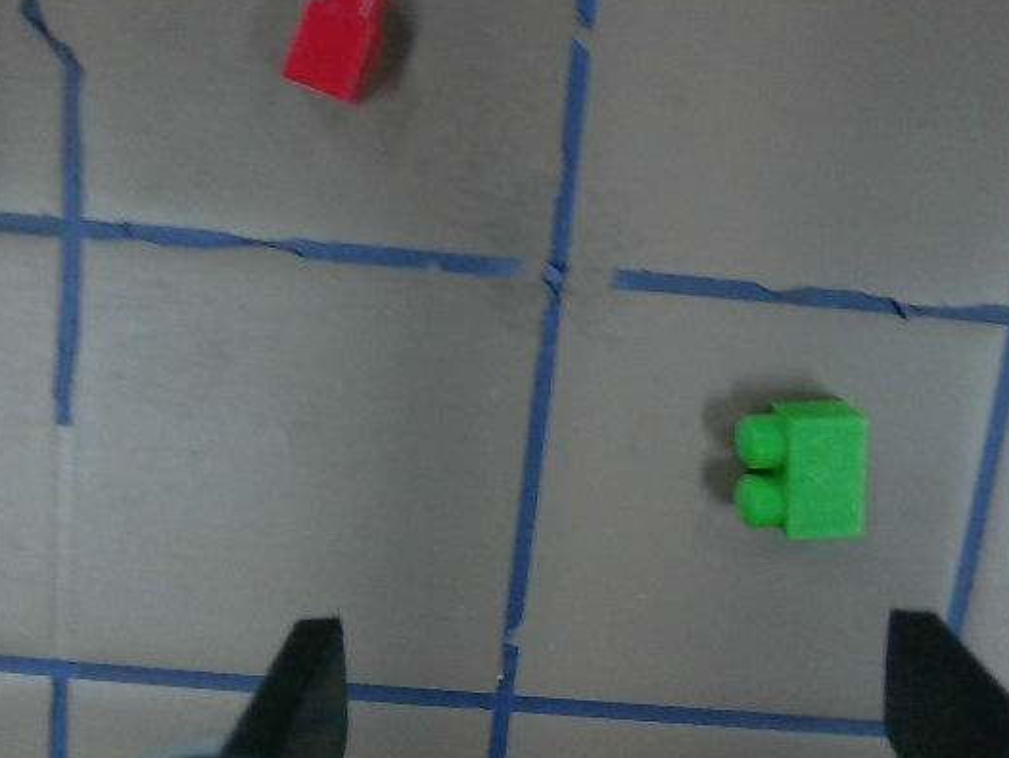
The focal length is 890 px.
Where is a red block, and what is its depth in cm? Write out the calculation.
Position in the image: (334, 52)
Opposite edges: (303, 15), (380, 45)
Size in the image = √((380 − 303)² + (45 − 15)²) = 83 px
Actual size ≈ 3.5 cm
Distance from the camera = focal length × actual size ÷ size in the image = 890 × 3.5 ÷ 83 = 37.5 cm
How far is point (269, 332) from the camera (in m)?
0.448
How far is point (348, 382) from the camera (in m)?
0.454
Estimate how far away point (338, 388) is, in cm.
45.4
